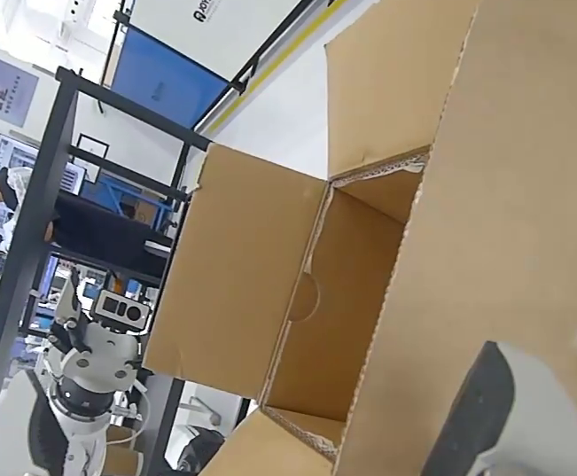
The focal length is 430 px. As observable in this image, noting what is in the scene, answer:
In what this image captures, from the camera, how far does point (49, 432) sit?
8.8 cm

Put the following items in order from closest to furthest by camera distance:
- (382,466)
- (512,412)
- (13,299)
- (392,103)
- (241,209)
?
(512,412) < (382,466) < (392,103) < (241,209) < (13,299)

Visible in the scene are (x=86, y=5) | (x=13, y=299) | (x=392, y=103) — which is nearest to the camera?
(x=392, y=103)

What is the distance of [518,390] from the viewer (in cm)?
7.9

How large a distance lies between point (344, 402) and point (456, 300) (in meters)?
0.330

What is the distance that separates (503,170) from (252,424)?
31.5 centimetres

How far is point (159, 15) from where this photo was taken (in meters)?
3.110

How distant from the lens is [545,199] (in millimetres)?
146

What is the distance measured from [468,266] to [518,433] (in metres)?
0.072

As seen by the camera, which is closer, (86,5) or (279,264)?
(279,264)

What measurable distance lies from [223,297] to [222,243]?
0.056 metres

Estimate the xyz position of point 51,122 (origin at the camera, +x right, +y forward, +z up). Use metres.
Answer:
(-0.410, 0.769, 0.194)

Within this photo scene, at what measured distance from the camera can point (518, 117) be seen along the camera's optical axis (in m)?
0.148

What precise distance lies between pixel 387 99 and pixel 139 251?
4.527 feet

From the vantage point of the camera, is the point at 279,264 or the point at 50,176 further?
the point at 50,176

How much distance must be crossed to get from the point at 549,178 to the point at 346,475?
0.389ft

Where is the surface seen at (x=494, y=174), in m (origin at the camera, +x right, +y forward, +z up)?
(0.066, 0.144, 0.019)

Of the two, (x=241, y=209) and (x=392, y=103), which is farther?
(x=241, y=209)

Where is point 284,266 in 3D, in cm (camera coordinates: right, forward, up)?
(-0.5, 42.3, -3.3)

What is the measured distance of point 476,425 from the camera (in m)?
0.081

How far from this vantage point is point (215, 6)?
2964 mm

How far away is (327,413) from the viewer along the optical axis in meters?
0.418

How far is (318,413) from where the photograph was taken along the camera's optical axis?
1.357 ft
